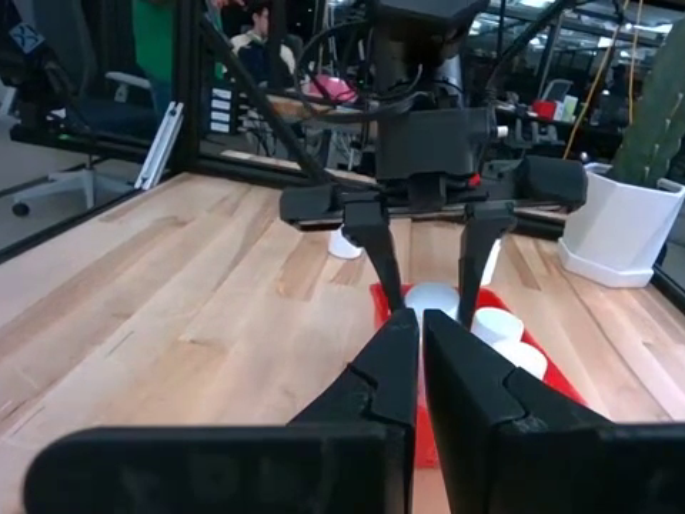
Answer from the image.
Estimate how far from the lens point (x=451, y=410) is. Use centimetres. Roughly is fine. Around 8 cm.
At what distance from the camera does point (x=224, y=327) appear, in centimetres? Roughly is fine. Around 40 cm.
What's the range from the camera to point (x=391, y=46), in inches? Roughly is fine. Around 10 in.
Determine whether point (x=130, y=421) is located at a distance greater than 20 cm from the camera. Yep.
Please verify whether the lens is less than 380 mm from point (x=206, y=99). Nope.
